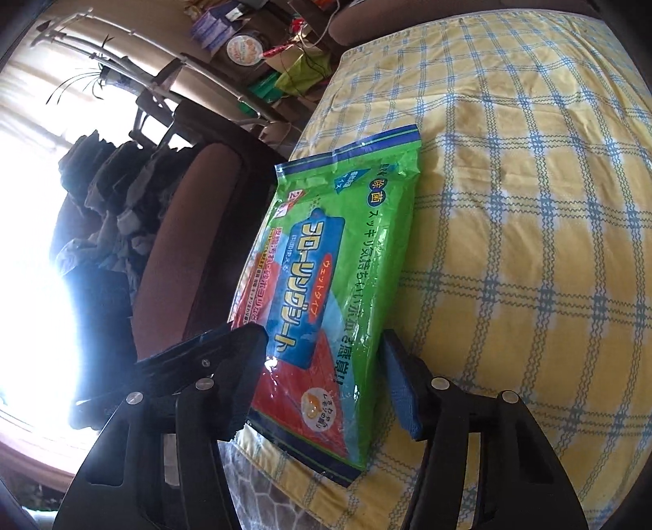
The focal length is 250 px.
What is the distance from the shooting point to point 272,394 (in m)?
0.133

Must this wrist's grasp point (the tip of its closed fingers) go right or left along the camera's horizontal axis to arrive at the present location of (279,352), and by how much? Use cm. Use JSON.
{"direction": "left", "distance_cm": 2.5}

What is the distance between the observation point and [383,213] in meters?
0.130

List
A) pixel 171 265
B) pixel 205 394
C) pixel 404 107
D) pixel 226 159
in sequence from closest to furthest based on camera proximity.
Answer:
1. pixel 205 394
2. pixel 404 107
3. pixel 171 265
4. pixel 226 159

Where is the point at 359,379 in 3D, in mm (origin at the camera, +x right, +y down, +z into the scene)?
(17, 49, 104)

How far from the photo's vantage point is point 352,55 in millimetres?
285

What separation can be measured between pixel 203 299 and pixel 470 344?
0.666 metres

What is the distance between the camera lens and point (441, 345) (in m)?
0.104

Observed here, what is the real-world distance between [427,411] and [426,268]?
7.5 cm

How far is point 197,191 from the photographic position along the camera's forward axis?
1.992 feet

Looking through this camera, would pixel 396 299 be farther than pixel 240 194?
No

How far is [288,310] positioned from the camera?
0.483ft

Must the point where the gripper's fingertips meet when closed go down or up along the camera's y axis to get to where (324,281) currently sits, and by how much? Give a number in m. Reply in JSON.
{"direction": "up", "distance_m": 0.030}

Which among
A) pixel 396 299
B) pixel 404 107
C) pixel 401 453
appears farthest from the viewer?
pixel 404 107

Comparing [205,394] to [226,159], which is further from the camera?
[226,159]

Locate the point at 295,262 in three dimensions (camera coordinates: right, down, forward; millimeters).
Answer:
(-16, -5, 160)

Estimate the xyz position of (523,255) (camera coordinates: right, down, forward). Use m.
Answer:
(0.093, -0.007, 0.088)

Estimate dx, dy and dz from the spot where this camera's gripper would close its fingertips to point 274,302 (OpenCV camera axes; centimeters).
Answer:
(-3.1, -1.6, 2.9)

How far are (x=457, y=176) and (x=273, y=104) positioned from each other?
1.440m

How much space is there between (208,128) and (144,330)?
1.962 feet

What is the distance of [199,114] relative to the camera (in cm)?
56.7

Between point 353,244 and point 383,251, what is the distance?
0.020m

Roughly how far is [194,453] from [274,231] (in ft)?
0.544

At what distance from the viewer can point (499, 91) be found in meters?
0.112

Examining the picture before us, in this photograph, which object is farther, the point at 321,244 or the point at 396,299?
the point at 321,244

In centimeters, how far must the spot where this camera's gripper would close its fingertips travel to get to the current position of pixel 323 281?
3.2

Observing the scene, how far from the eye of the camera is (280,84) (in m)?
0.933
